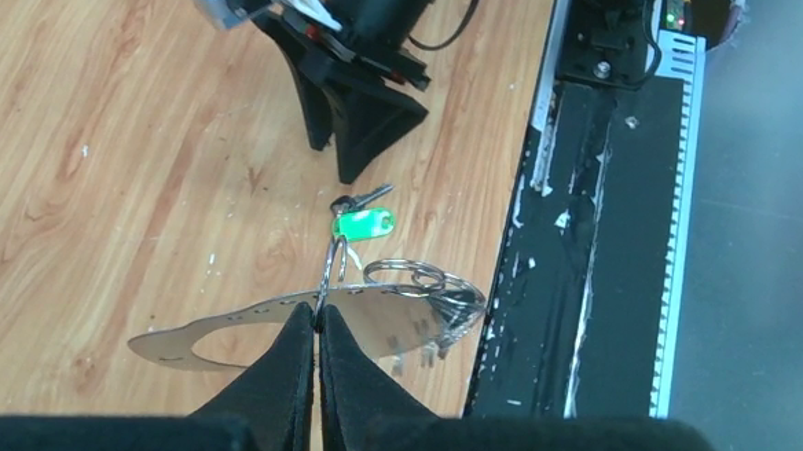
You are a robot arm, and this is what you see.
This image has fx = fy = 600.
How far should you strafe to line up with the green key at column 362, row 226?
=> right 3 cm
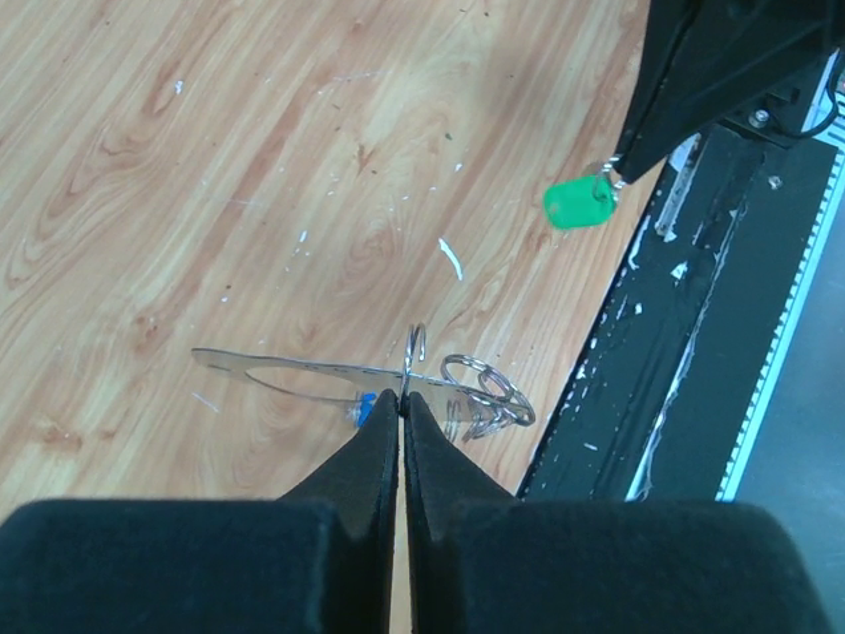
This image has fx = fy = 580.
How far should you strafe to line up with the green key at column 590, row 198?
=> right 8 cm
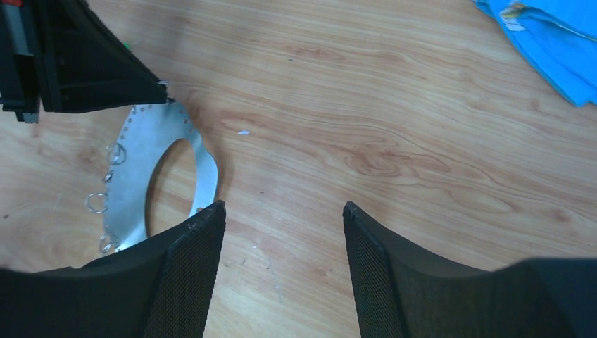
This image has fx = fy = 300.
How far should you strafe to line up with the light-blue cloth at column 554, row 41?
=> right 19 cm
